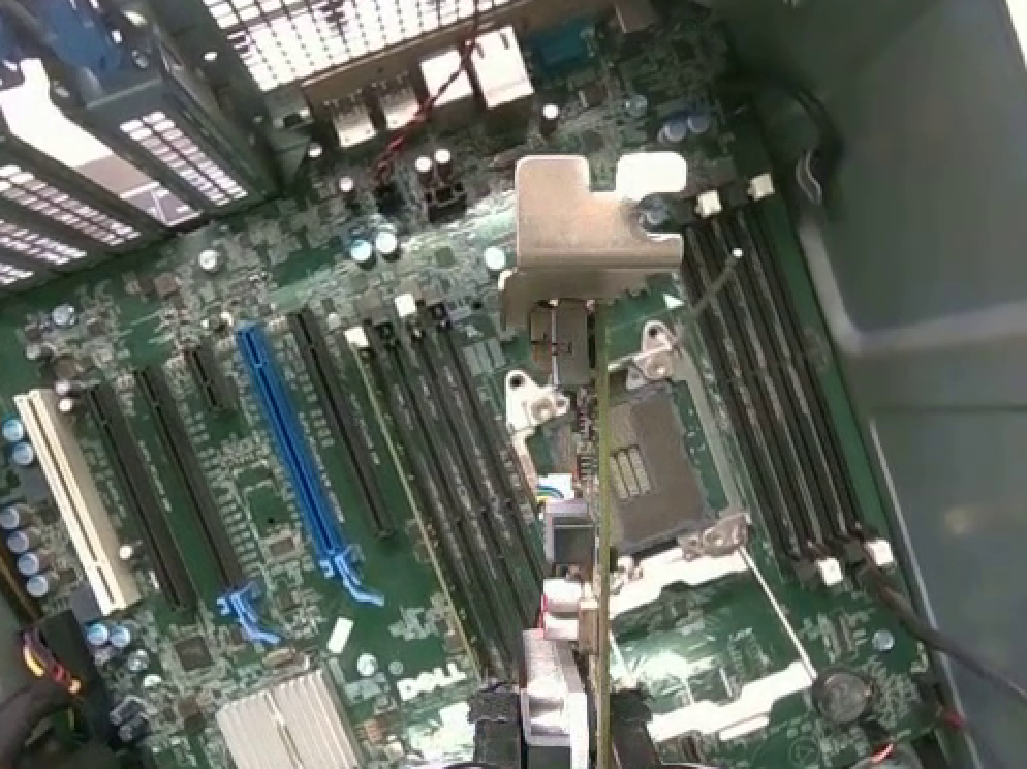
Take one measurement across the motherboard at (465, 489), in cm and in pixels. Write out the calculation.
Actual span ≈ 30.6 cm
Opposite edges: (85, 637), (829, 348)
Span in pixels = √((829 − 85)² + (637 − 348)²) = 798 px
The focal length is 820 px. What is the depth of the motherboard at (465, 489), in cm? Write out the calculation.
Depth = focal length × actual span ÷ span in pixels = 820 × 30.6 ÷ 798 = 31.4 cm
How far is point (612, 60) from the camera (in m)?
0.30
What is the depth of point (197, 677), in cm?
31.4
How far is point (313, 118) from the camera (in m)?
0.29
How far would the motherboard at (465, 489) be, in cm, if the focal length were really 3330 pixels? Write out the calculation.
Depth = focal length × actual span ÷ span in pixels = 3330 × 30.6 ÷ 798 = 127.7 cm
